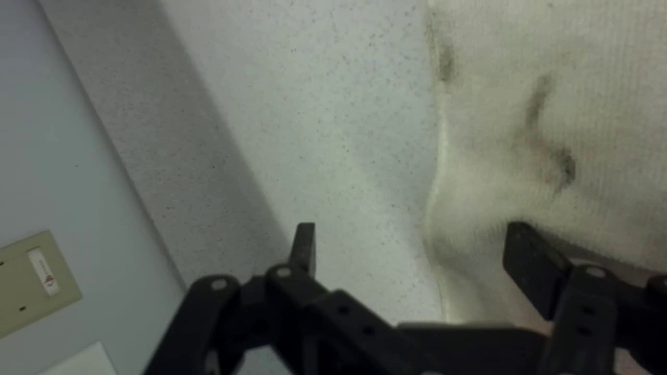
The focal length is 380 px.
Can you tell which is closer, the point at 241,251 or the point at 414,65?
the point at 414,65

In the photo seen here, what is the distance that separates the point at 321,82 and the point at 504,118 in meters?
0.121

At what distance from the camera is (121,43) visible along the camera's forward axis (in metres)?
0.410

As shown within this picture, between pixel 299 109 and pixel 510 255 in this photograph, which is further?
pixel 299 109

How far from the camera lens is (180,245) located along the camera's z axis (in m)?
0.389

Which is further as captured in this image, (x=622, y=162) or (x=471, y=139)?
(x=471, y=139)

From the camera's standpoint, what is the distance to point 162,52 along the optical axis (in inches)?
16.50

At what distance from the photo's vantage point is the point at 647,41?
0.373ft

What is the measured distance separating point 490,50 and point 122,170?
14.77 inches

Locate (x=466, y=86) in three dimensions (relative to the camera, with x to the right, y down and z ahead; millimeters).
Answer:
(57, -44, 165)

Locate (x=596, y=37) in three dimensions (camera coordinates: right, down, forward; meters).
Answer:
(0.084, -0.048, 0.123)

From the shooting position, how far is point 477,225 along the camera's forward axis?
0.599 feet

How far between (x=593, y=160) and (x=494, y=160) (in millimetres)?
38

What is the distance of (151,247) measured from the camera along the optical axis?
387mm

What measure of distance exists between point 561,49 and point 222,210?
1.140 feet

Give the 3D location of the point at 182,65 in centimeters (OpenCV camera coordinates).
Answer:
(-16.3, -13.1, 40.9)

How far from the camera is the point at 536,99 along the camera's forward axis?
144 mm

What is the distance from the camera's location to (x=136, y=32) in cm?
41.7

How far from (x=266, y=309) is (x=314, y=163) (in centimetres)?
18.0

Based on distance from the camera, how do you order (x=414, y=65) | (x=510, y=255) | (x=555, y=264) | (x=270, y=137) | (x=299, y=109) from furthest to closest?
(x=270, y=137)
(x=299, y=109)
(x=414, y=65)
(x=510, y=255)
(x=555, y=264)

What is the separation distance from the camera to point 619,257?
14.3cm

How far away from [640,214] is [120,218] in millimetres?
409

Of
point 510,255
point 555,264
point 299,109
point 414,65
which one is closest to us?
point 555,264
